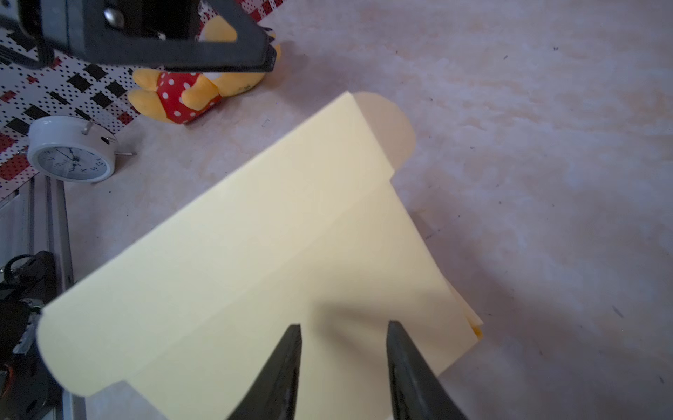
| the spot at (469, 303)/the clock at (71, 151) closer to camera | spot at (469, 303) |
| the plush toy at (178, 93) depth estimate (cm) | 31.9 |
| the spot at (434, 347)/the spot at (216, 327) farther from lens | spot at (434, 347) |
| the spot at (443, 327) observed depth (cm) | 12.3 |
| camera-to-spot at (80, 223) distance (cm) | 33.2 |
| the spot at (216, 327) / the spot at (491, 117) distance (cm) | 28.1 |
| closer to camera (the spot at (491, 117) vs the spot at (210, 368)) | spot at (210, 368) |
